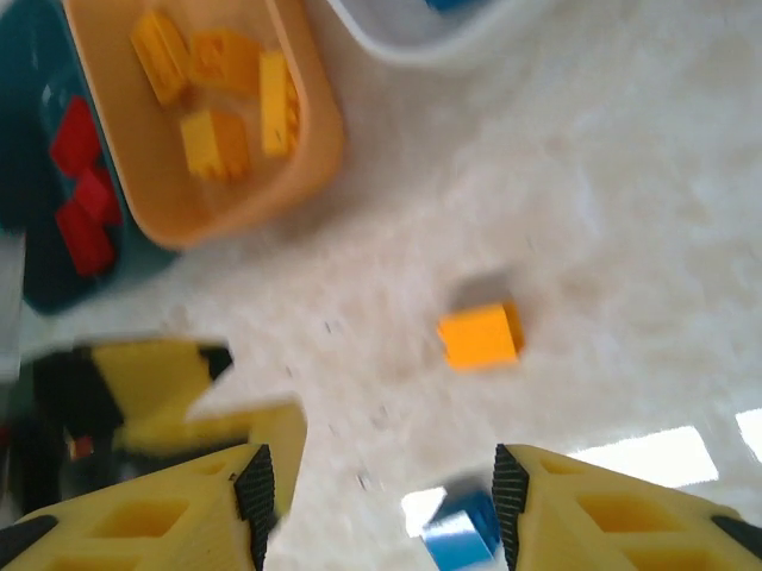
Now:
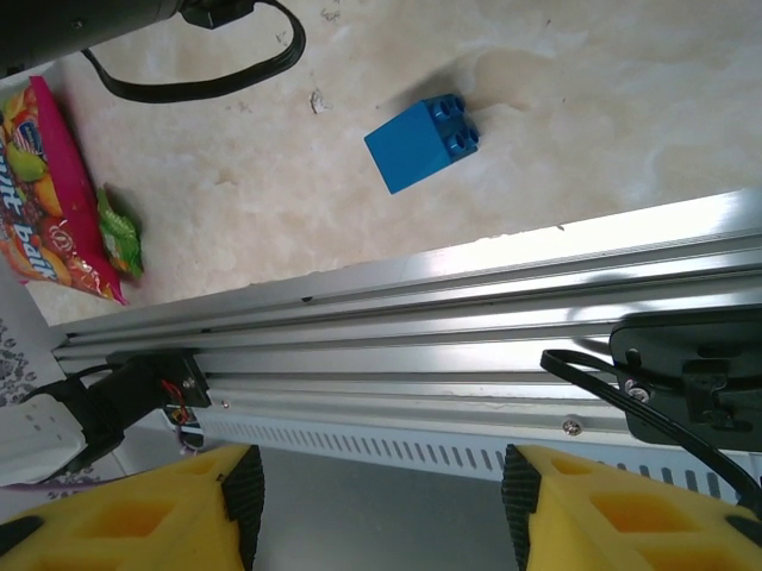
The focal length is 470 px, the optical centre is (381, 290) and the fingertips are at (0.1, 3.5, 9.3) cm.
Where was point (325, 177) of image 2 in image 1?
[371, 538]
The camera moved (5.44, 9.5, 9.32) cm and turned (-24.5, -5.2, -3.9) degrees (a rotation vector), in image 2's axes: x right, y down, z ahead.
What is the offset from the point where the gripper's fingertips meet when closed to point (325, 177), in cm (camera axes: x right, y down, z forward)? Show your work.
Same point in image 1: (371, 538)
Lens distortion: small
Corrected for the turn = (371, 538) rotated by (24.5, 5.2, 3.9) degrees = (404, 318)
Parallax in y = 318 − 177 = 141 px
Pixels from centre = 318 − 290 = 28 px
Depth = (focal length × move down − pixels from centre × move ahead) / parallax = (470 × 9.5 − 28 × 9.32) / 141 = (4465 − 260.96) / 141 = 4204.04 / 141 = 29.8 cm
Right of the camera = (x − centre x) × depth / focal length = (325 − 381) × 29.8 / 470 = -3.6 cm
Down from the camera = (y − centre y) × depth / focal length = (177 − 290) × 29.8 / 470 = -7.2 cm
From the fingertips = (right, down, depth) − fingertips = (-3.6, -7.2, 29.8) − (0.1, 3.5, 9.3) = (-3.7, -10.7, 20.5) cm
Between the fingers? no
